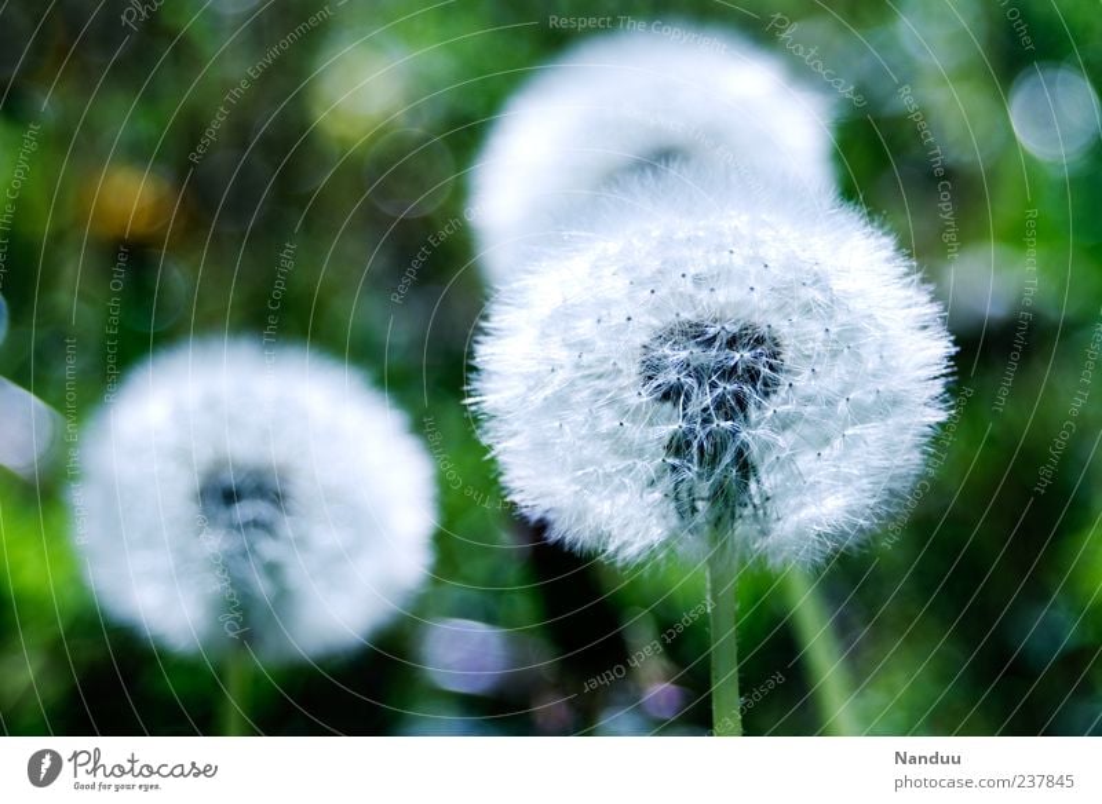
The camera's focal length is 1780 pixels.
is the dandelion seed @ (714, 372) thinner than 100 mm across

yep

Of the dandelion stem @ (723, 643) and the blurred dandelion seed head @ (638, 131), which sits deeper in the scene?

blurred dandelion seed head

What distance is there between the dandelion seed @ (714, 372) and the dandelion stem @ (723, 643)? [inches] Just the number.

1.0

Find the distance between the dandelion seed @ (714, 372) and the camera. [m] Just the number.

0.170

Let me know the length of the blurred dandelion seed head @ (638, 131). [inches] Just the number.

1.7

